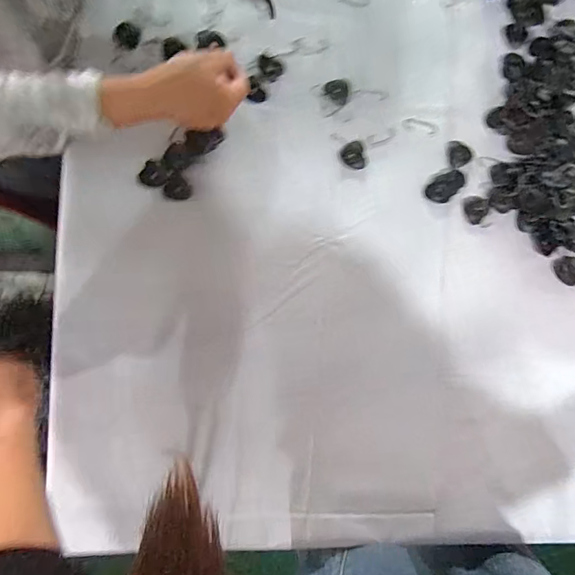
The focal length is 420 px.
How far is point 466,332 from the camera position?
545 mm

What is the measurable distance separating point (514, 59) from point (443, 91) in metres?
0.107

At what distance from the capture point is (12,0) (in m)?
0.422

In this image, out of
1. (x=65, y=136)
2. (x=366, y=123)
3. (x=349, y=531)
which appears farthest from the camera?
(x=366, y=123)

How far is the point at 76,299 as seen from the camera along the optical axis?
0.515 metres

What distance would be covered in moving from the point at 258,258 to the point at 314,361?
0.148 metres

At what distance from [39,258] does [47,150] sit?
0.343 m

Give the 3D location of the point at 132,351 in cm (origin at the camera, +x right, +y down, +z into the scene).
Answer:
(-19.2, 8.0, 52.0)

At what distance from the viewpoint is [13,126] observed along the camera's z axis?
38.8cm

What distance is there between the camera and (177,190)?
0.526 meters

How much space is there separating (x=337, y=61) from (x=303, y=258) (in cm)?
26.8

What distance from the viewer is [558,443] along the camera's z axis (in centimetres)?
53.8

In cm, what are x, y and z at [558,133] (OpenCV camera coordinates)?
(35.3, -20.1, 54.5)

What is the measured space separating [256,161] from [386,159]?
0.169 metres

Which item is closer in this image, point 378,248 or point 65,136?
point 65,136

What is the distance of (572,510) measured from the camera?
52.5 centimetres

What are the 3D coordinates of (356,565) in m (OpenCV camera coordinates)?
(0.078, 0.313, 0.474)

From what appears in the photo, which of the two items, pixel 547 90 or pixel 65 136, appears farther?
pixel 547 90

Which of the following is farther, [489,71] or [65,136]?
[489,71]

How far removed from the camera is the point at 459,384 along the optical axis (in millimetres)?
543

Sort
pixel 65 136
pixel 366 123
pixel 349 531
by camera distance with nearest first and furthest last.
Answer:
pixel 65 136, pixel 349 531, pixel 366 123

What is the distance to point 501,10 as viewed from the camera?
57.0 cm

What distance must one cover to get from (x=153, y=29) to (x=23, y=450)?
0.527 meters
